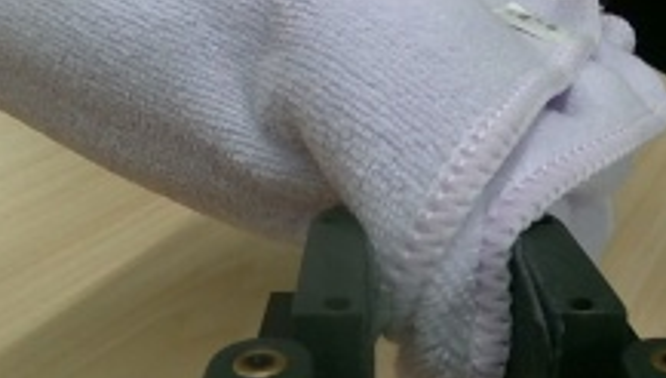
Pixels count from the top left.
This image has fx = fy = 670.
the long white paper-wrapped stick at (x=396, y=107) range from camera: No long white paper-wrapped stick visible.
